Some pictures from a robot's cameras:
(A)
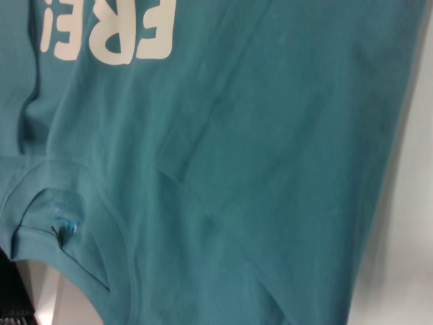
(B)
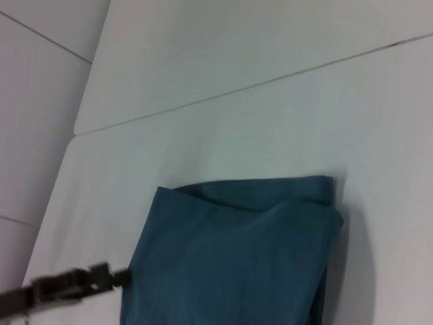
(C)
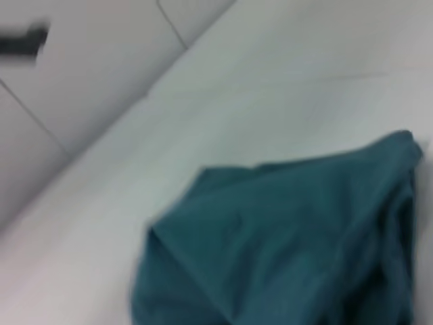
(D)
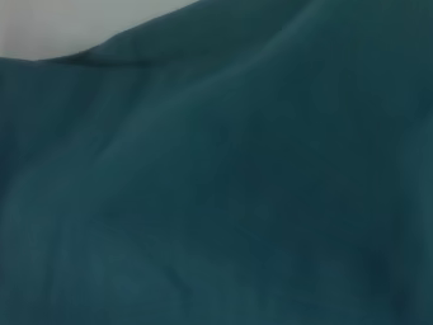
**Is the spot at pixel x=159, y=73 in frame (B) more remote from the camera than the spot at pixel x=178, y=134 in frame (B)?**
yes

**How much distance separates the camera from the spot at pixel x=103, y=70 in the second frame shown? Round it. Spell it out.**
ninety-two centimetres

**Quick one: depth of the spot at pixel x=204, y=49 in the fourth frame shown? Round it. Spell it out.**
thirty-seven centimetres

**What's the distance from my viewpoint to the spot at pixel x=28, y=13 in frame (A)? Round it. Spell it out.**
thirty-six centimetres

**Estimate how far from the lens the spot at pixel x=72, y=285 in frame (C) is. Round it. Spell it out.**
fifty-five centimetres

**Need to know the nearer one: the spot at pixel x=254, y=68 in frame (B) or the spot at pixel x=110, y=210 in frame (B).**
the spot at pixel x=254, y=68 in frame (B)

